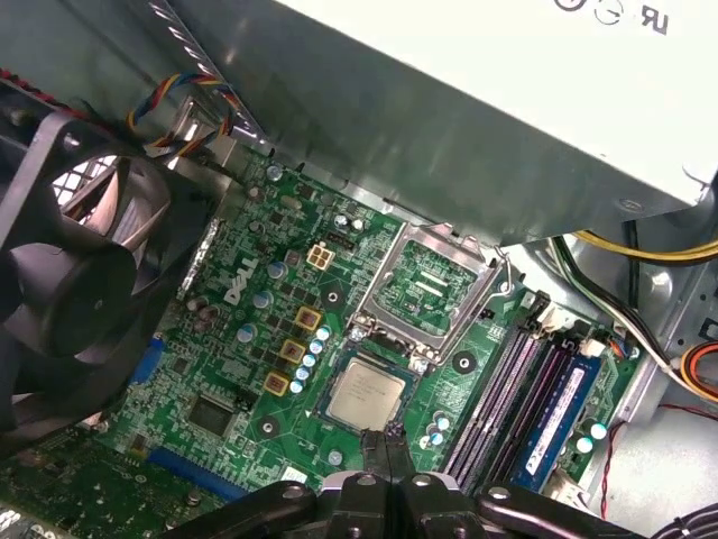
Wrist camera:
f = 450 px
the depth at the green motherboard at (240, 338), in cm? Reply in plain English.
Estimated at 21.9 centimetres.
The point at (693, 124) and the point at (467, 346): which is further from the camera? Reply in plain English.
The point at (467, 346) is more distant.
The point at (157, 359) and the green motherboard at (240, 338): distance, in cm? Reply in plain English.
The distance is about 4.8 centimetres.
the point at (439, 87) or the point at (506, 228) nearer to camera
Reply in plain English.
Looks like the point at (439, 87).
What distance is the point at (303, 399) from the camera at, in cm? Reply in plain English.
Roughly 22.8 centimetres from the viewpoint.
